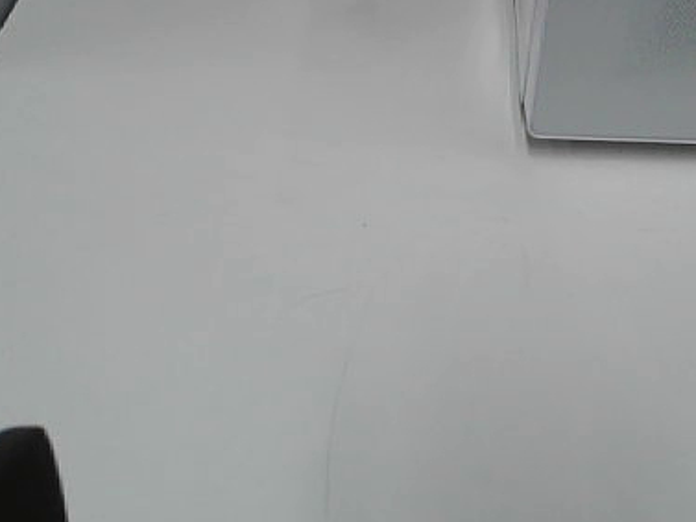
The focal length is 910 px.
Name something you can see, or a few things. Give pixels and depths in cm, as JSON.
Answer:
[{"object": "bare white table", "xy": [301, 299], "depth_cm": 46.3}]

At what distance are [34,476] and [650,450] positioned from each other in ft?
1.075

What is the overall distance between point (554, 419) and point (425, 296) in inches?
3.71

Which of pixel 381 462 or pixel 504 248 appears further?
pixel 504 248

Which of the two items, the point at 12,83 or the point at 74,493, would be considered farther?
the point at 12,83

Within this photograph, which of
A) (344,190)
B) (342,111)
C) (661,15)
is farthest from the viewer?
(342,111)

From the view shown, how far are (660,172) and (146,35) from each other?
35.1 cm

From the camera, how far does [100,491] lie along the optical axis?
0.395 m

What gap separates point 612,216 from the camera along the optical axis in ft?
1.599

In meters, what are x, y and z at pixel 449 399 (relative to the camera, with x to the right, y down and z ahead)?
(0.047, 0.064, 0.415)

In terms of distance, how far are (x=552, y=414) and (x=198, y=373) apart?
16.6 centimetres

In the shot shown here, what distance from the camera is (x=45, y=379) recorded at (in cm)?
43.8

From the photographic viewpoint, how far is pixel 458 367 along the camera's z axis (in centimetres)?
42.7

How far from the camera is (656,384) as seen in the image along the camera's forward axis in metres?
0.413

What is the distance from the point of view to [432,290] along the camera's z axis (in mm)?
461

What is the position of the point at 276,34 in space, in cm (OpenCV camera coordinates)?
(-4.8, -15.4, 62.8)

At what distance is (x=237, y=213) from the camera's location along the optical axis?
50.9cm

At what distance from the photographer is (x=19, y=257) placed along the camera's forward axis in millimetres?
495
